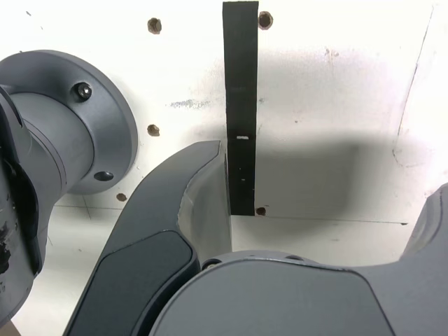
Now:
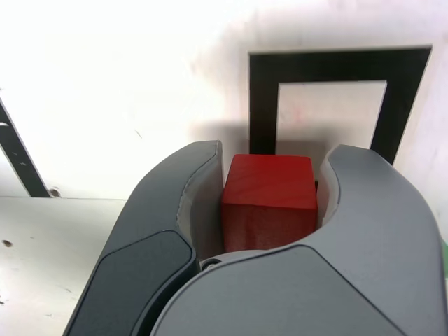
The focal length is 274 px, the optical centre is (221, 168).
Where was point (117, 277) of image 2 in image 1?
on the gripper
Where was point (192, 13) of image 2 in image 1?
out of view
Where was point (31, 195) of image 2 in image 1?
[232, 213]
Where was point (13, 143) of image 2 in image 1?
[244, 157]
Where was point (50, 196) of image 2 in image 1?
[254, 214]
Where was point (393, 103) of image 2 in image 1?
out of view
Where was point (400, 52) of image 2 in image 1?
out of view
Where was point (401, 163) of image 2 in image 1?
out of view
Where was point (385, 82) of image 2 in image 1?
out of view
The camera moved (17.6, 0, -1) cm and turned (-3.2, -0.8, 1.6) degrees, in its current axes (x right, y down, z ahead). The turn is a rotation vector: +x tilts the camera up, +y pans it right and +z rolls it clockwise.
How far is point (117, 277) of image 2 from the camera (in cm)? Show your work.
In image 1: it moves with the camera, so can't triangulate
Depth ~ 6.5 cm
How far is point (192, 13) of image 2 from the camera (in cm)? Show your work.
In image 1: out of view, so can't triangulate
Depth ~ 14.6 cm
